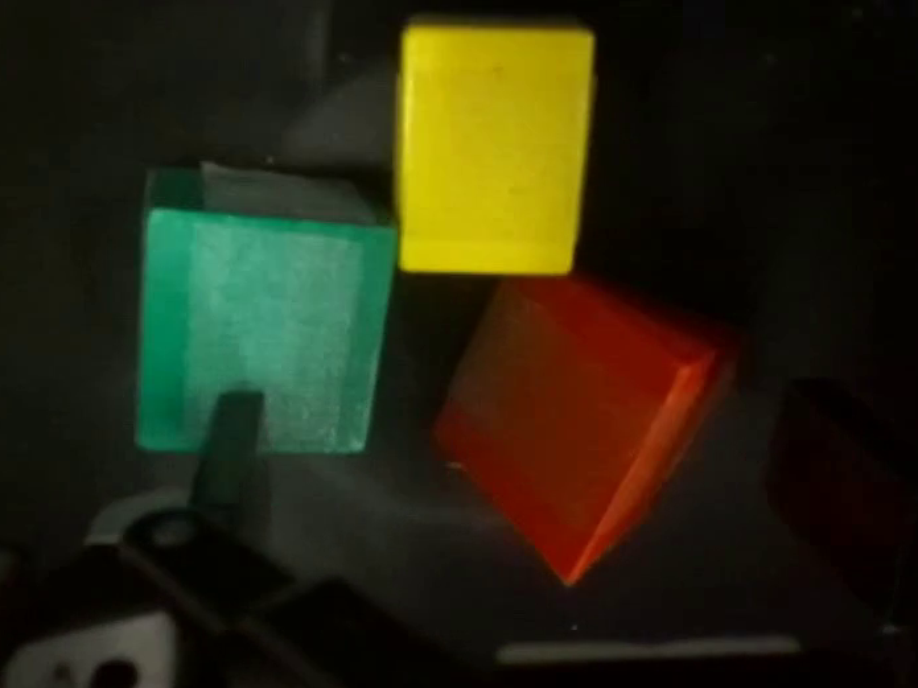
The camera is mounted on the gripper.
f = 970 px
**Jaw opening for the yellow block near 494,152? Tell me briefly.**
It measures about 2.8 cm.

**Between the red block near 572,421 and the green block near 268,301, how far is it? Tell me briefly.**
Looks like 5.3 cm.

